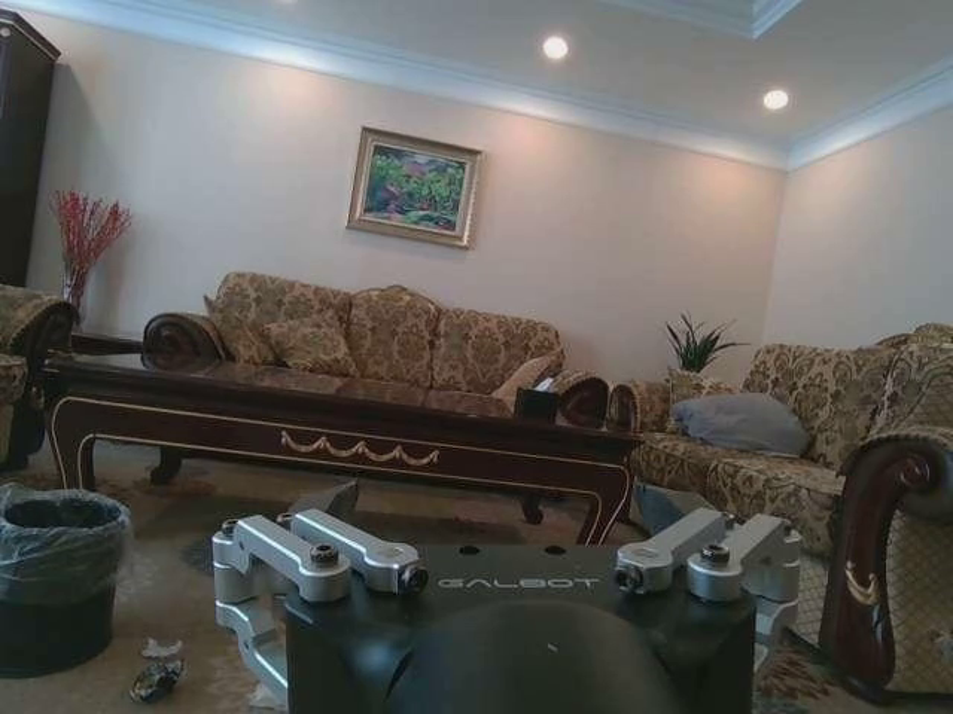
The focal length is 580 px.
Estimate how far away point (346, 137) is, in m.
3.498
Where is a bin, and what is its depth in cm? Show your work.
Pixel: (58, 574)
Endpoints: (65, 490), (65, 668)
Size in pixels = 668 − 490 = 178 px
Physical size ≈ 32.8 cm
Distance = focal length × physical size / size in pixels = 580 × 32.8 / 178 = 106.9 cm
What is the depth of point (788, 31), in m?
2.751
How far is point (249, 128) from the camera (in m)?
3.413
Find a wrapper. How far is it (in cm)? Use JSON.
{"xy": [154, 680], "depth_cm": 96.0}
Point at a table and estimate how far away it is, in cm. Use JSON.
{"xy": [344, 426], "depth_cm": 159.8}
